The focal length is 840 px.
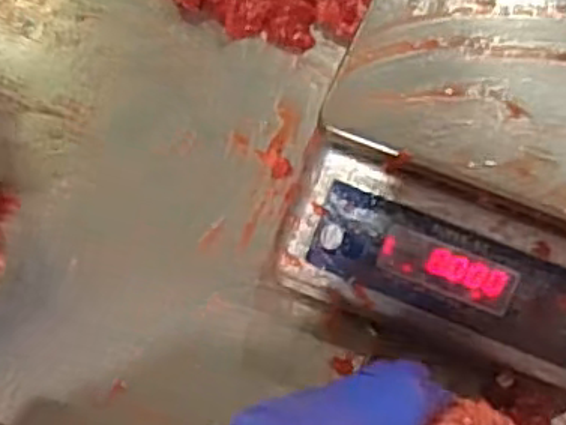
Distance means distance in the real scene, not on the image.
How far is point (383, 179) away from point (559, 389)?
0.18m

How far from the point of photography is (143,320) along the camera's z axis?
57.7cm

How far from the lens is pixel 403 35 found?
1.777ft

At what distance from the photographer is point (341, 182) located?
21.16 inches

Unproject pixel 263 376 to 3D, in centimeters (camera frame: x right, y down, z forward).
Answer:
(-1.3, 10.8, 56.4)

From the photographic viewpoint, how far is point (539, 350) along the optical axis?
53.5 cm

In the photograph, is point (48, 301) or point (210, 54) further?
point (210, 54)

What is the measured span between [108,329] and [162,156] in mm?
135

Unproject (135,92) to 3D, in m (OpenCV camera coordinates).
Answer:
(-0.116, -0.095, 0.657)

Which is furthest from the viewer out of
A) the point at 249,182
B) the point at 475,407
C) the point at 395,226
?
the point at 249,182

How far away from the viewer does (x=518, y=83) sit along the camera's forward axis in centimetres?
52.4

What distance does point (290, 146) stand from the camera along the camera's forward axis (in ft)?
2.06

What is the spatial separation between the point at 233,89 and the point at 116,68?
0.322 ft

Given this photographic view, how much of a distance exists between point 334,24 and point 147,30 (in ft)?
0.50

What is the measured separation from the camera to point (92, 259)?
59.1 cm

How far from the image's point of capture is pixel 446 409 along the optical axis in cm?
45.7

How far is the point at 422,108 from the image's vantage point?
517 millimetres

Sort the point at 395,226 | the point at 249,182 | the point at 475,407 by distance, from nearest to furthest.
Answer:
the point at 475,407 < the point at 395,226 < the point at 249,182

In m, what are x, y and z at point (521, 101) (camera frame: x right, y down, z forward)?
(0.149, -0.070, 0.520)

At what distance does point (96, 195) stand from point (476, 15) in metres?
0.30

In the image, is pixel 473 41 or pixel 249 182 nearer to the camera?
pixel 473 41

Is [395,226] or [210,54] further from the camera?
[210,54]

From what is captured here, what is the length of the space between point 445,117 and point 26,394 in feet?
1.06
